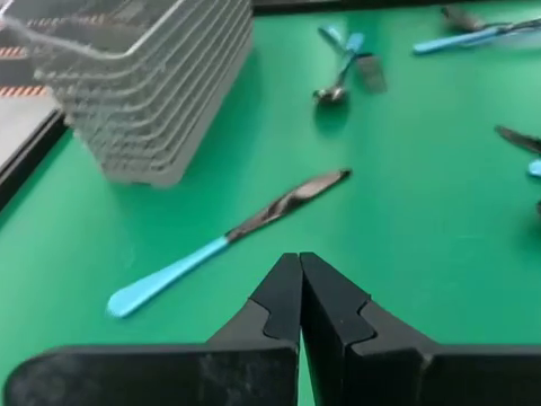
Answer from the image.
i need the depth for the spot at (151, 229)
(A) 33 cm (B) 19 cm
A
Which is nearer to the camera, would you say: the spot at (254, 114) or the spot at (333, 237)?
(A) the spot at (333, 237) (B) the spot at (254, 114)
A
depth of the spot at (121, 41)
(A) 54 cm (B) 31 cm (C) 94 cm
B
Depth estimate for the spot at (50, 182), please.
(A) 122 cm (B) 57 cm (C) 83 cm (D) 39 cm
D
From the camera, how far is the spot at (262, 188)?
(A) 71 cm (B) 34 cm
B
